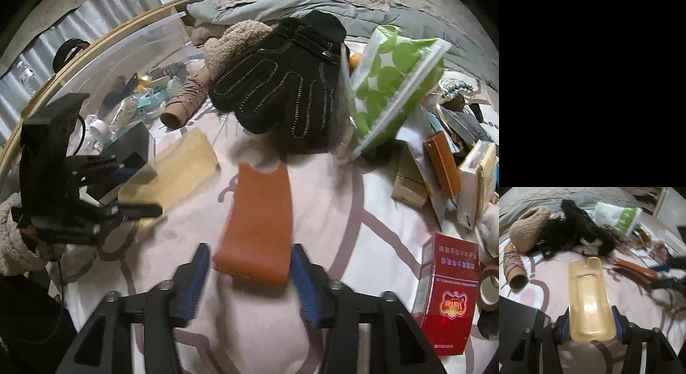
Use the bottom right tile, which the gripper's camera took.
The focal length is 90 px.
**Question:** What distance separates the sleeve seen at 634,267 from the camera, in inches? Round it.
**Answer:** around 6in

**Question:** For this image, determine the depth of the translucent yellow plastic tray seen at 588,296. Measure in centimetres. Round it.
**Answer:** around 13cm

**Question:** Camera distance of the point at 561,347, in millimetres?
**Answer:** around 98mm

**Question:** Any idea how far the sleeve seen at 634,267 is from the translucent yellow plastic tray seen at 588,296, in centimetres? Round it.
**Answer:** around 10cm

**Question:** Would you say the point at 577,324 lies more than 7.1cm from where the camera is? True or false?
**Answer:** true

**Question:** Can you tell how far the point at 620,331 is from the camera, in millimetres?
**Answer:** around 70mm

